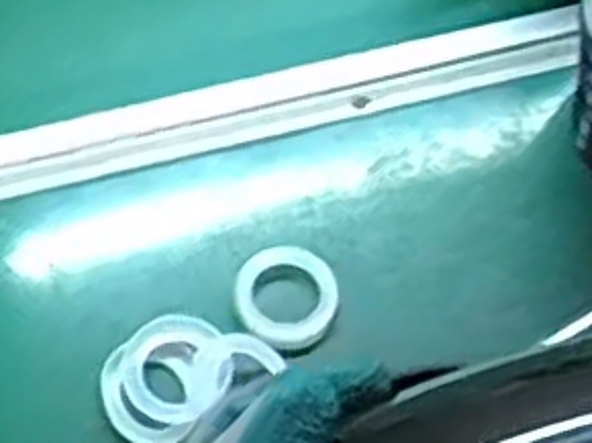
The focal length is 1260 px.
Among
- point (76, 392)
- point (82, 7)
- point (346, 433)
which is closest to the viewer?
point (346, 433)

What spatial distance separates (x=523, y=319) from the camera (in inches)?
28.79

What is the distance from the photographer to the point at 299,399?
339 millimetres

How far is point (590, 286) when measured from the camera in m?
0.74

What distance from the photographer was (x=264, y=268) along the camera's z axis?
721mm

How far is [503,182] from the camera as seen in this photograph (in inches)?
30.03

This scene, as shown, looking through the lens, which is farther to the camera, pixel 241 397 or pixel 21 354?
pixel 21 354

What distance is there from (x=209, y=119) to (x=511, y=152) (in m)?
0.19

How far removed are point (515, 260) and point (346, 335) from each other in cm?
11.0

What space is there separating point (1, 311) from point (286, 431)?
0.43 metres

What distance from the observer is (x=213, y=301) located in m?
0.72

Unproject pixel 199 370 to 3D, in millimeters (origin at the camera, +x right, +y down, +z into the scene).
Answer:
(-53, 81, 685)

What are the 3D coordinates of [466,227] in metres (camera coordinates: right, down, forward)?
(0.098, 0.003, 0.747)

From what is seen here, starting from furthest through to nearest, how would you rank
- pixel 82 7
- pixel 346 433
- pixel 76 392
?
pixel 82 7
pixel 76 392
pixel 346 433

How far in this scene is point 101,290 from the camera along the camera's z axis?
731mm

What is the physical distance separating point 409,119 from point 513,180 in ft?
0.24

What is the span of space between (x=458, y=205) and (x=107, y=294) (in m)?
0.21

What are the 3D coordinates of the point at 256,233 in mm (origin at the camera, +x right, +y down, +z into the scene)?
(-23, 7, 728)

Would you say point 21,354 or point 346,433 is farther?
point 21,354

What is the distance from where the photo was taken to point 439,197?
2.463 feet

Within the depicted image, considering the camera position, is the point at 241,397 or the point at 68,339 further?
the point at 68,339

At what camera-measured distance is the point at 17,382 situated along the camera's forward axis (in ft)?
2.37
